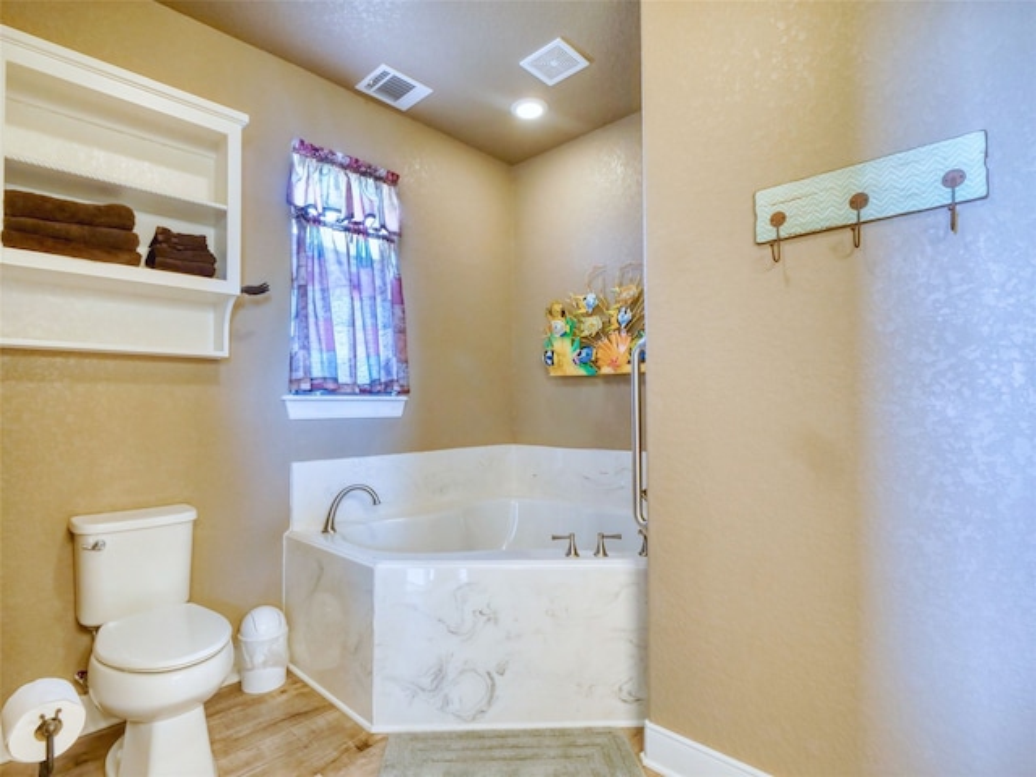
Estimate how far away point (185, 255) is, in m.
1.947
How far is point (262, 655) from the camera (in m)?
2.121
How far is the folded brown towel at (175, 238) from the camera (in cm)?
195.7
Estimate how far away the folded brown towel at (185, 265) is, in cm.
195.5
